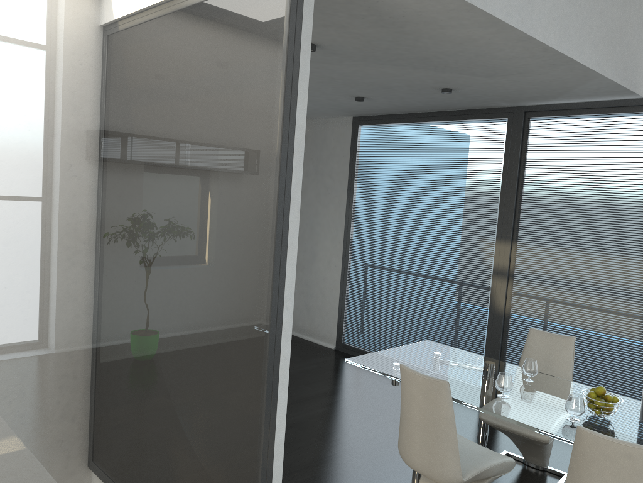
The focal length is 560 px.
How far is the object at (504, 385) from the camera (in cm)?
318.2
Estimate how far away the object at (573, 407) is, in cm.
289.8
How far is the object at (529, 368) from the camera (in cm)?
351.3
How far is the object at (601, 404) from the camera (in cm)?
298.9
